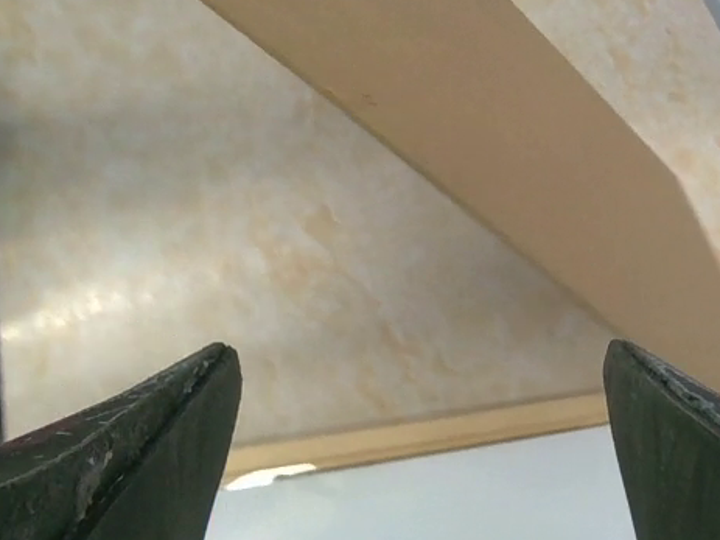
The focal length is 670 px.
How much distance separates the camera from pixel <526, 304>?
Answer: 536 mm
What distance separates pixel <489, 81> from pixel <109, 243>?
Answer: 366 mm
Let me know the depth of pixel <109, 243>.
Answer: 539 mm
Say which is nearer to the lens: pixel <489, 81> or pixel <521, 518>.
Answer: Pixel <489, 81>
